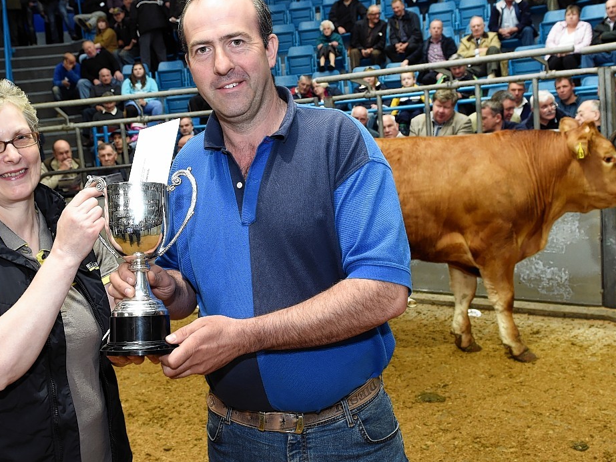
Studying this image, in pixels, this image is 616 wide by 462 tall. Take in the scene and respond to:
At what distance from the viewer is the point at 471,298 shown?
5804 millimetres

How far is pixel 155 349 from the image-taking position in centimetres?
162

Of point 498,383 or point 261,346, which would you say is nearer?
point 261,346

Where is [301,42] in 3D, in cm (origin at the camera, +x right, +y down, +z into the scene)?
(-14, -385, 1460)

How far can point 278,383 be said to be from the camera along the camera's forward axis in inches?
67.7

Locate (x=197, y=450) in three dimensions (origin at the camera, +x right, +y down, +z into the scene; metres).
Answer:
(-0.65, 1.28, 4.24)

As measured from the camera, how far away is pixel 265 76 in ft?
5.77

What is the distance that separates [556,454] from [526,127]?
3.93 metres

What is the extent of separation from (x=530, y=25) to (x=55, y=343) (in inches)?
423

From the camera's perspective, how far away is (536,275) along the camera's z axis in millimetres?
6604

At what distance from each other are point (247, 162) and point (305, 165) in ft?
0.60

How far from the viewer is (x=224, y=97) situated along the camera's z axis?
172 cm

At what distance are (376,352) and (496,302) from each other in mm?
3848

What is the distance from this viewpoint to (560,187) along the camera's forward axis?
5425 mm

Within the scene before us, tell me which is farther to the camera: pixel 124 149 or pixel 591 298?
pixel 124 149

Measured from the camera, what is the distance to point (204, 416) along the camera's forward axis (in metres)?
4.75

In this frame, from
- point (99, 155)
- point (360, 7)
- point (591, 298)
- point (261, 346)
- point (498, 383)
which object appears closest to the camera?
point (261, 346)

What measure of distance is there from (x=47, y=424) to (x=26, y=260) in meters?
0.42

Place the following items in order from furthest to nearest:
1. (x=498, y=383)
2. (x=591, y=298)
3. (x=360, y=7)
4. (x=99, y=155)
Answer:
(x=360, y=7), (x=99, y=155), (x=591, y=298), (x=498, y=383)

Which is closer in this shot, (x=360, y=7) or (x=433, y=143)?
(x=433, y=143)

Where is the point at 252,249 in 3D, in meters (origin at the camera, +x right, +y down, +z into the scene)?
(-0.13, 0.04, 1.70)

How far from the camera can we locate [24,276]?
180 cm

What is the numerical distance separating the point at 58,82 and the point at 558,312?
32.3 feet
